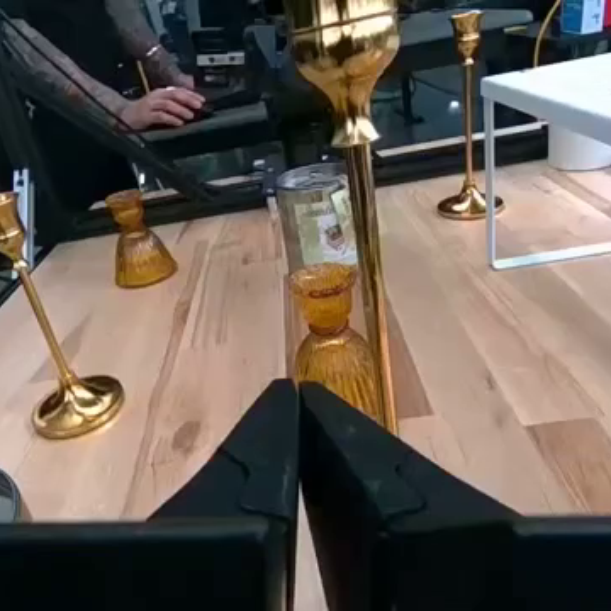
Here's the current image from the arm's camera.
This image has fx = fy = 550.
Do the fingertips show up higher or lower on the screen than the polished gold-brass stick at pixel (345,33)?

Lower

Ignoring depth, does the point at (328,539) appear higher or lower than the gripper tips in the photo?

Lower

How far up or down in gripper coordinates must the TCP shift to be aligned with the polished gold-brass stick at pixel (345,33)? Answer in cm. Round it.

7 cm up

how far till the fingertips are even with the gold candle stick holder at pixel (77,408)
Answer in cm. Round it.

24 cm

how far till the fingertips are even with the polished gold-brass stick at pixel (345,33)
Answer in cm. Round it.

3 cm

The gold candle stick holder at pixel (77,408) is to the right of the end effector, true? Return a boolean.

False

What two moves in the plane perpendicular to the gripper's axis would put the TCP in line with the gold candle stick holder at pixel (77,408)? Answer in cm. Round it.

14 cm left, then 15 cm down

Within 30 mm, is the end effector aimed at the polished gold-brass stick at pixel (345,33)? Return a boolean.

False

